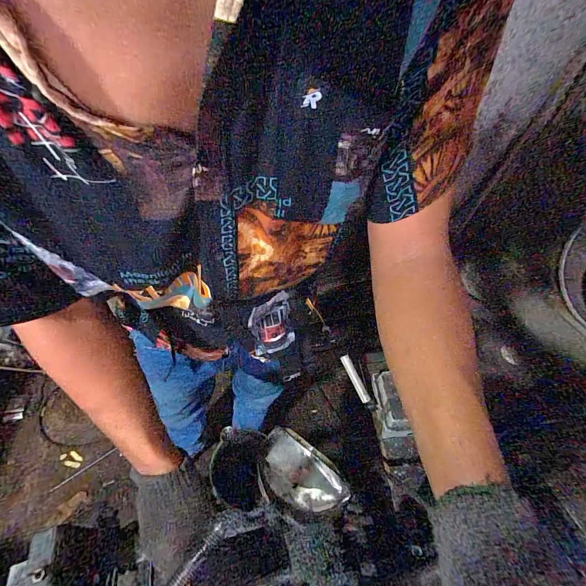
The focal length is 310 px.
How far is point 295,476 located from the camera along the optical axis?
1.632 feet

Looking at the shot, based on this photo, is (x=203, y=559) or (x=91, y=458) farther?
(x=91, y=458)

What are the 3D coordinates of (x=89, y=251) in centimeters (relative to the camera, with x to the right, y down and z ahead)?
(-16.0, -3.3, 24.5)

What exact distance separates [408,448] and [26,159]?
66.4cm

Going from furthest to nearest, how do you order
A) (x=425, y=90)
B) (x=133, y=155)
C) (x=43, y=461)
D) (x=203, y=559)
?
(x=43, y=461) > (x=203, y=559) > (x=425, y=90) > (x=133, y=155)

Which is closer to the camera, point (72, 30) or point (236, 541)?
point (72, 30)

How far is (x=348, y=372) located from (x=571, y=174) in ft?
1.820

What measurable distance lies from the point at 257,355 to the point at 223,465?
0.696 feet

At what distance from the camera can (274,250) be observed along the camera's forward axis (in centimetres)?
28.5

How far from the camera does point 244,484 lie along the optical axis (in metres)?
0.529

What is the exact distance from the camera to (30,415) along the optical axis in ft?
4.118

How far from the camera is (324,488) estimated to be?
489 millimetres

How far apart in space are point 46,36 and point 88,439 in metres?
1.460

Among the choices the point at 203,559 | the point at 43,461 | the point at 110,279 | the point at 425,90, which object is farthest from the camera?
the point at 43,461

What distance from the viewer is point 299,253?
0.316 metres

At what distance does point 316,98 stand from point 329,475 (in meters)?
0.514

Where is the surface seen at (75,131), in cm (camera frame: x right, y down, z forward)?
(-12.4, -9.2, 17.7)

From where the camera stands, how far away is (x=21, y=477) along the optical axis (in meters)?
1.128

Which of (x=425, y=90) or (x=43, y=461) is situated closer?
(x=425, y=90)

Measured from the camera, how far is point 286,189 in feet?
0.776

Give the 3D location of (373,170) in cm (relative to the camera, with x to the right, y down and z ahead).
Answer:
(6.3, -9.6, 24.4)

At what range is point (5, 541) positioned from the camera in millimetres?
1051

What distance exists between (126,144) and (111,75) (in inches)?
1.38
